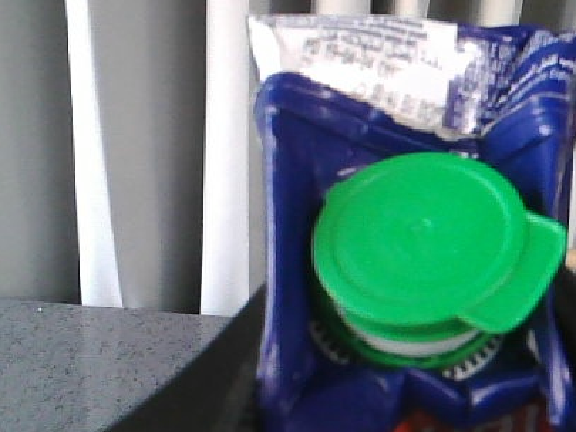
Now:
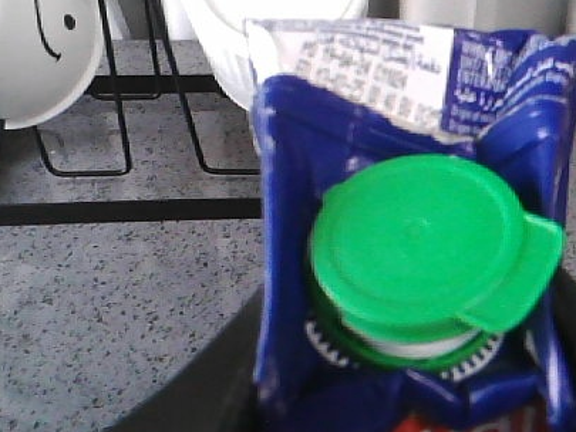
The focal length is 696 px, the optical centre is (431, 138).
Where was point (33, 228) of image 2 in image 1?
out of view
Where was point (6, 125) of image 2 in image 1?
out of view
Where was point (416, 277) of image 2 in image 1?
moved
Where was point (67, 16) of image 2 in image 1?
hidden
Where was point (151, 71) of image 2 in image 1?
hidden
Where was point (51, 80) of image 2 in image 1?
hidden
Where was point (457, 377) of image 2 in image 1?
moved
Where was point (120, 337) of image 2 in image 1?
out of view
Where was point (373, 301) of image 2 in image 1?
moved
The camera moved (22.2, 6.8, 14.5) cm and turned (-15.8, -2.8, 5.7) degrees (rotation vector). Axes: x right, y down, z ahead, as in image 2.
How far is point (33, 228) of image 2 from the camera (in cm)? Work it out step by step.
In image 1: out of view, so can't triangulate
Depth by eye ~ 37.5 cm
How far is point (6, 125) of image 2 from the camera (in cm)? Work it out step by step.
In image 1: out of view, so can't triangulate
Depth by eye ~ 32.5 cm
